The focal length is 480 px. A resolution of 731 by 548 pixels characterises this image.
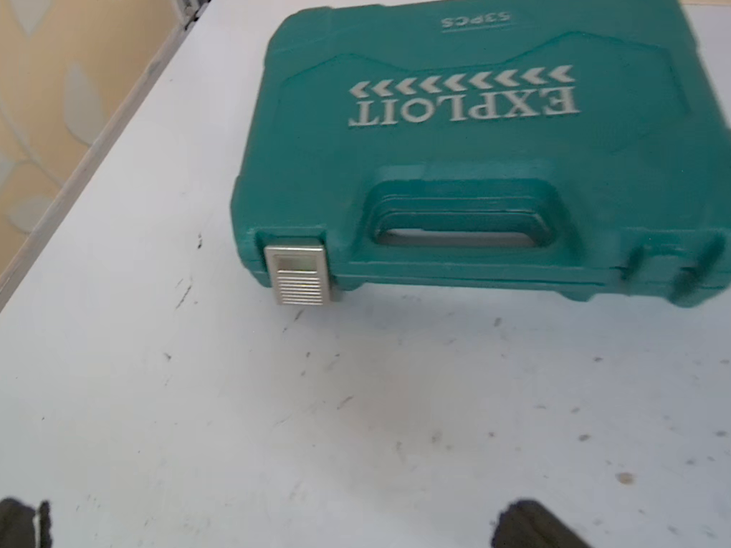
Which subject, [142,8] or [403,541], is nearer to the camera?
[403,541]

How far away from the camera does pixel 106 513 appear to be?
233 mm

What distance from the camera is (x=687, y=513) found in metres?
0.238

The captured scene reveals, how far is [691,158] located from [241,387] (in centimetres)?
24.1

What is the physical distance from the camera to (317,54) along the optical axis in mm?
310

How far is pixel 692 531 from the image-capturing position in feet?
0.770

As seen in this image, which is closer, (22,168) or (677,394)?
(677,394)

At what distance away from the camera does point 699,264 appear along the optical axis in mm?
246

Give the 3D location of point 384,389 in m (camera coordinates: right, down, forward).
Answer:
(0.007, 0.056, 0.261)

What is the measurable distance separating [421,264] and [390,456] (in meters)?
0.090

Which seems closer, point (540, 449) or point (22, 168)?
point (540, 449)

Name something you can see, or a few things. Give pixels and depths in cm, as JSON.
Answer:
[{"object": "teal tool case", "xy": [491, 160], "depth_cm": 25.8}]

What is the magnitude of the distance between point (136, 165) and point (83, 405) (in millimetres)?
178

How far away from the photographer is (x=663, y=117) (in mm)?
264

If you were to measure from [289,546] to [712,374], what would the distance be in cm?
21.3

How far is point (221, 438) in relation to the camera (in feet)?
0.821

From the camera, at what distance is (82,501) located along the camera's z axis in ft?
0.776

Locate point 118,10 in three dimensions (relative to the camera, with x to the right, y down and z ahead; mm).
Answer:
(-237, -238, 413)
